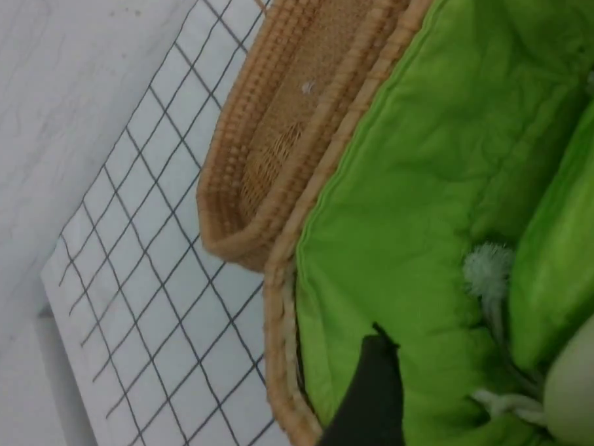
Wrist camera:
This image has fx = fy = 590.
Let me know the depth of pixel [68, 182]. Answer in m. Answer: 0.639 meters
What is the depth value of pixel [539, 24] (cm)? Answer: 24.7 centimeters
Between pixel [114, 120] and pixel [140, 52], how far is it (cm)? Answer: 7.5 centimeters
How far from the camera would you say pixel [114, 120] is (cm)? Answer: 61.1 centimeters
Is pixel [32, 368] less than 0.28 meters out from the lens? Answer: No
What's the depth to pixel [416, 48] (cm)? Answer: 23.2 centimeters
